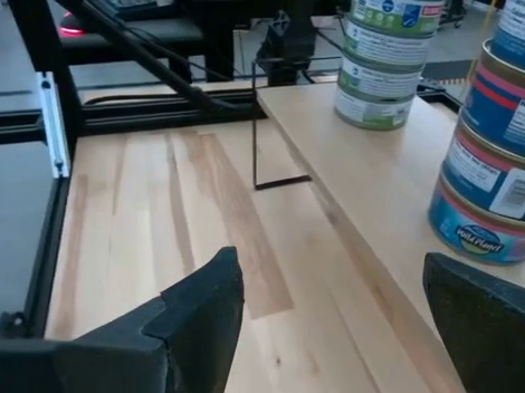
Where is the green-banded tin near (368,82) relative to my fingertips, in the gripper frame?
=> 50 mm right, 43 mm up and 273 mm forward.
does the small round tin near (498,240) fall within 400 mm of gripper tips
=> Yes.
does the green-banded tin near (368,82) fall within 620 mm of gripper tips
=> Yes.
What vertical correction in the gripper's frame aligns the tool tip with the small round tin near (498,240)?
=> 47 mm down.
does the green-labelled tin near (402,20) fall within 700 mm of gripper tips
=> Yes.
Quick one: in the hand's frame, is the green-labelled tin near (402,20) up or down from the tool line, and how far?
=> 94 mm up.
